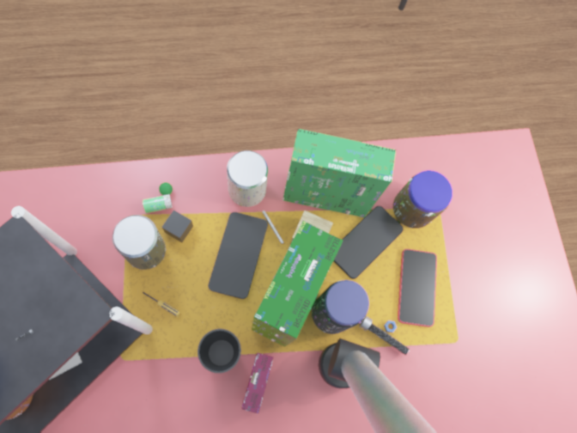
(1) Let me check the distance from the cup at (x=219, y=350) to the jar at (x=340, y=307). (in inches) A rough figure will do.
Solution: roughly 10 in
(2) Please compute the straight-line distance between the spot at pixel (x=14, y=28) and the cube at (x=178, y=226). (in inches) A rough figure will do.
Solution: roughly 66 in
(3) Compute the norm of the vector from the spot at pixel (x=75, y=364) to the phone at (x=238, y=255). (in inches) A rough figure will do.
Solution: roughly 13 in
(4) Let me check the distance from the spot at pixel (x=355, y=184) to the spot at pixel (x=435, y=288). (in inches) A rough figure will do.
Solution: roughly 11 in
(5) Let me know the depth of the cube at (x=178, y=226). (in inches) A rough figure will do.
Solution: roughly 37 in
